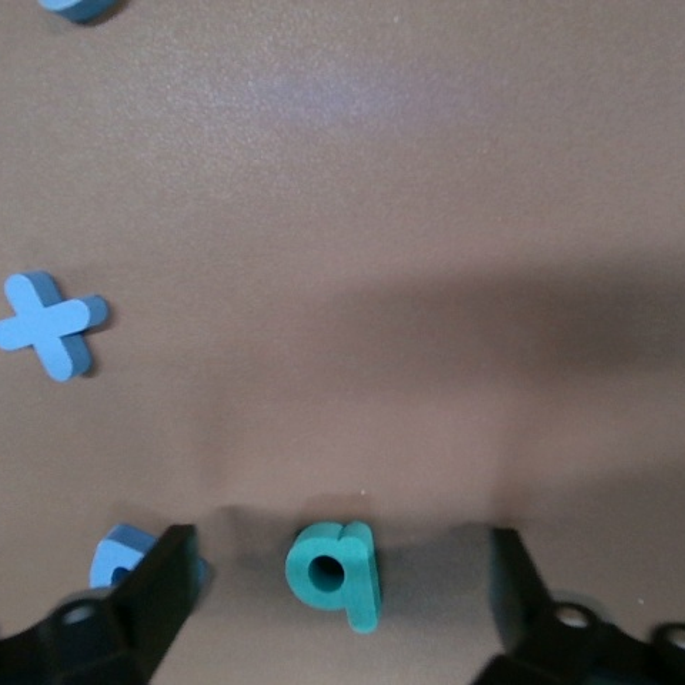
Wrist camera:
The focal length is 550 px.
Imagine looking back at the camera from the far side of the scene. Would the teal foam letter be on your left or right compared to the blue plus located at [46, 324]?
left
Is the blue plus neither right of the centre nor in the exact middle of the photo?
yes
